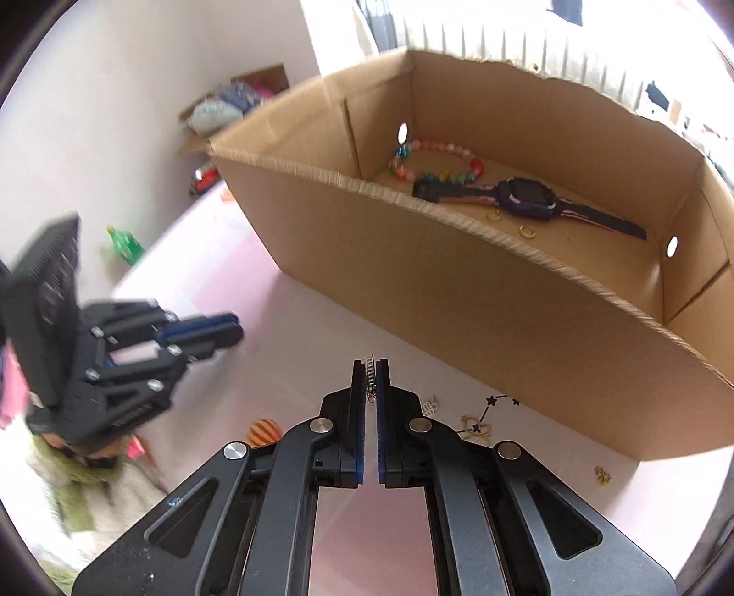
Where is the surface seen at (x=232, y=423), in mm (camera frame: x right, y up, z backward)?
(-91, -77, -149)

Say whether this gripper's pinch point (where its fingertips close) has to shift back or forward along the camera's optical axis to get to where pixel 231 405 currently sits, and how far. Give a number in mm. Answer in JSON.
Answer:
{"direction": "forward", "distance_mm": 27}

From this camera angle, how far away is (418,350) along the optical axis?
6.22 inches

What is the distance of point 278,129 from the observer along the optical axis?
5.92 inches

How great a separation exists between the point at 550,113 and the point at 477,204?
109 mm

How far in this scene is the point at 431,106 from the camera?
0.22 m

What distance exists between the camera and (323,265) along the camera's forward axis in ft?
0.45

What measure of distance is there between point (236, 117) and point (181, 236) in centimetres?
84.6

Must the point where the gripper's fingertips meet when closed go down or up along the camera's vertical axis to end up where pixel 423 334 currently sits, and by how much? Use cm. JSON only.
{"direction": "up", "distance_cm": 2.1}

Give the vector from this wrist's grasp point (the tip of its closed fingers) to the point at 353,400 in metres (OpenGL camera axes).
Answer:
(-0.009, 0.003, 0.038)

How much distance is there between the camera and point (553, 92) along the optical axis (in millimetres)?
143

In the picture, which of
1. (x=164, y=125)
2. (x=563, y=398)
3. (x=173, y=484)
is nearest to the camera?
(x=563, y=398)

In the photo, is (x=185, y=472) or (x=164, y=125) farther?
(x=164, y=125)

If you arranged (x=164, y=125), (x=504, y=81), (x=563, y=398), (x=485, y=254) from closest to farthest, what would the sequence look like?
(x=485, y=254) → (x=563, y=398) → (x=504, y=81) → (x=164, y=125)

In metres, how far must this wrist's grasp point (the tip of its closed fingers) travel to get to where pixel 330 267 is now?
0.06

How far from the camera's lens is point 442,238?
0.07 m

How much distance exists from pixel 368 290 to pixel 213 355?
115mm

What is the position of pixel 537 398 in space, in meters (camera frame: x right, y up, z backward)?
(0.077, -0.046, -0.113)

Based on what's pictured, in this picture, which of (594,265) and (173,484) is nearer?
(173,484)

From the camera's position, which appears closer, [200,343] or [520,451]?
[520,451]

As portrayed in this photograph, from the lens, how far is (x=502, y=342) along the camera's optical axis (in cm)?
9.1

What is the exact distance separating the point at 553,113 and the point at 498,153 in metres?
0.07

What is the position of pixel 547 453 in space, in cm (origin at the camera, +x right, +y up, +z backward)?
(9.2, -8.1, -11.5)

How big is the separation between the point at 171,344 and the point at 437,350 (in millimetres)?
160

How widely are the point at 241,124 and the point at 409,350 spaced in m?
0.17

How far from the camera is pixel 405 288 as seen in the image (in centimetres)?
10.3

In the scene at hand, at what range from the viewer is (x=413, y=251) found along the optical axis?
3.09 inches
